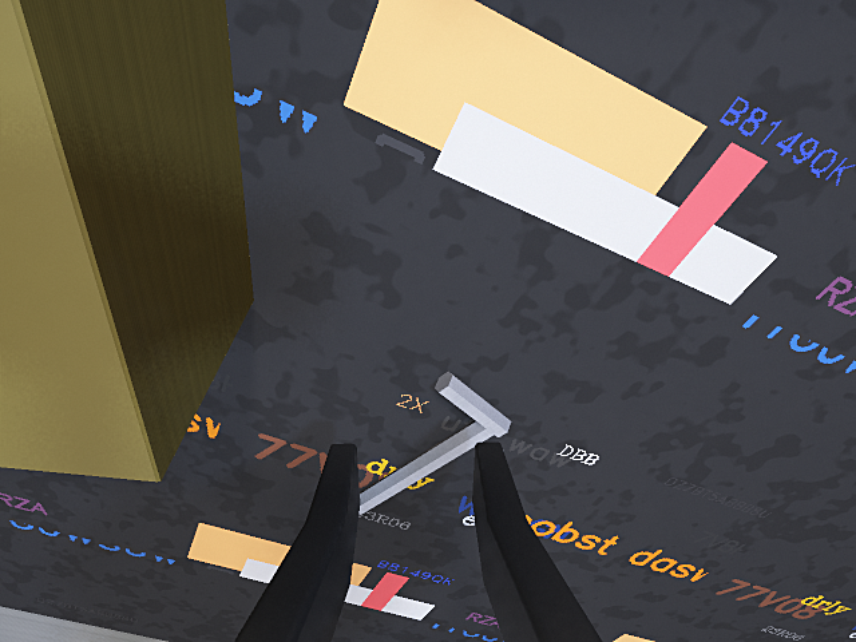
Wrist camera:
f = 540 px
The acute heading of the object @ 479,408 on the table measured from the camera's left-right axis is 45 deg.
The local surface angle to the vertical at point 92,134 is 0 deg.
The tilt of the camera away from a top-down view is 37 deg.
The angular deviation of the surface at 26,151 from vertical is 90 deg.
